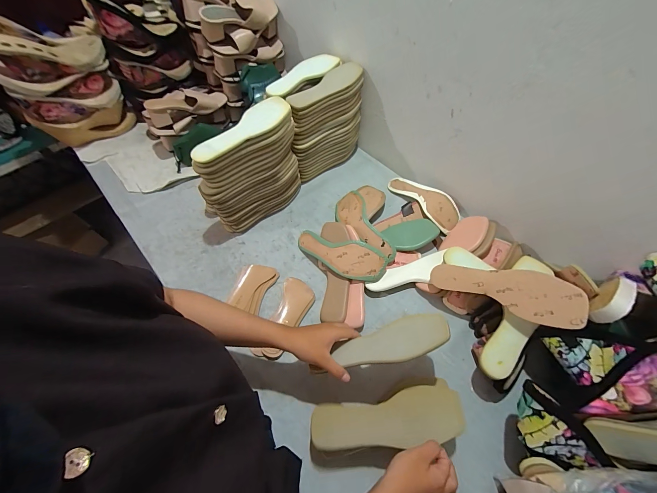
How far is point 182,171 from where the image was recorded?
82.7 centimetres

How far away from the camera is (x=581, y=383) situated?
1.453ft

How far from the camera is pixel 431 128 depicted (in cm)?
68.8

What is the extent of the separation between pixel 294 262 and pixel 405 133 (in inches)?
18.28

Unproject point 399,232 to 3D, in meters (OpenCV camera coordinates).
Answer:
(0.181, -0.035, 0.707)

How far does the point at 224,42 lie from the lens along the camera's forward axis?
794 mm

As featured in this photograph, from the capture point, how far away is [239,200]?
65.8 centimetres

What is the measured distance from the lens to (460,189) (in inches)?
28.06

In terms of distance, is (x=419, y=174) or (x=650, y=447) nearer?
(x=650, y=447)

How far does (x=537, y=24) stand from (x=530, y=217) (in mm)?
356

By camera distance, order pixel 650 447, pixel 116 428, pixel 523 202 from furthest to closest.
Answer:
pixel 523 202
pixel 650 447
pixel 116 428

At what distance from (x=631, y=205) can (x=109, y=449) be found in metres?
0.756

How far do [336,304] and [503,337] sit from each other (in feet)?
1.056

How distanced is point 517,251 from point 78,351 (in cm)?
73.8

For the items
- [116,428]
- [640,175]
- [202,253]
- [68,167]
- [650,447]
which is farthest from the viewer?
[68,167]

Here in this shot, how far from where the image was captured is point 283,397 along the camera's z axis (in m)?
0.521

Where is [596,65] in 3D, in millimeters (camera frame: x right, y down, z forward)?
(395, -267, 410)

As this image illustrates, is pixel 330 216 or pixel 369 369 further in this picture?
pixel 330 216

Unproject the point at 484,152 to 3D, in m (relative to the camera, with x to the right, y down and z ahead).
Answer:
(0.343, -0.206, 0.610)

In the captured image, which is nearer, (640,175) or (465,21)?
(640,175)

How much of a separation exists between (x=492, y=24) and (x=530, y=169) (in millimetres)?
271

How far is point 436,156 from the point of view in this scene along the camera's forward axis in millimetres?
714

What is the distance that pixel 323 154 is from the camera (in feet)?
2.635
